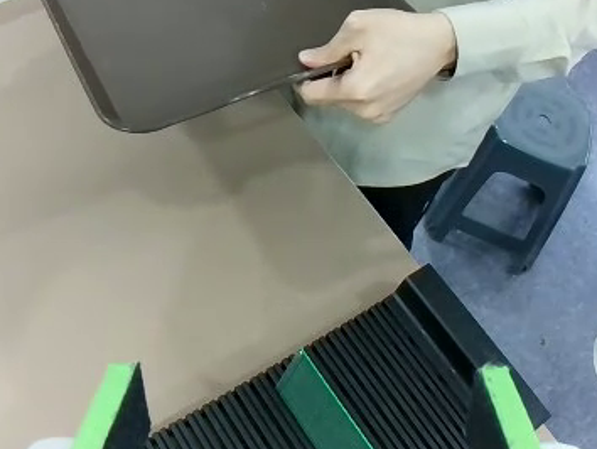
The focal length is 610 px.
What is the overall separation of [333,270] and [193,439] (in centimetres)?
21.2

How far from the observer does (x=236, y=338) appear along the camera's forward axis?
1.768ft

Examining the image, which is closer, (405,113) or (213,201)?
(213,201)

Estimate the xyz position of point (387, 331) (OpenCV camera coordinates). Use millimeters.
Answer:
(80, 97, 534)

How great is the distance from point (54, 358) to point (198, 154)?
26.3cm

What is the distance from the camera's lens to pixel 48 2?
1.620 feet

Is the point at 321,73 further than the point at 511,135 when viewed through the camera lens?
No

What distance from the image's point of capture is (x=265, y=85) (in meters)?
0.459

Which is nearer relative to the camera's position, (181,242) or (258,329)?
(258,329)

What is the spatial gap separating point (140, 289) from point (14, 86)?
32.7 centimetres

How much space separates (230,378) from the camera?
0.518 m

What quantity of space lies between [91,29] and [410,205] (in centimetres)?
52.5

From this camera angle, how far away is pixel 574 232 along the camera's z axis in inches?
65.64

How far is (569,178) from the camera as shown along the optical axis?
1.308 metres

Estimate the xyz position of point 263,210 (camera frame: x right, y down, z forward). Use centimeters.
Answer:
(-3.5, -1.4, 61.2)

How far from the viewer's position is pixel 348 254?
0.594 metres

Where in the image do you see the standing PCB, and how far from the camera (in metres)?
[339, 427], 0.431 metres

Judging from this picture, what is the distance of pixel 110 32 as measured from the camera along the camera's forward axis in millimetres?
495
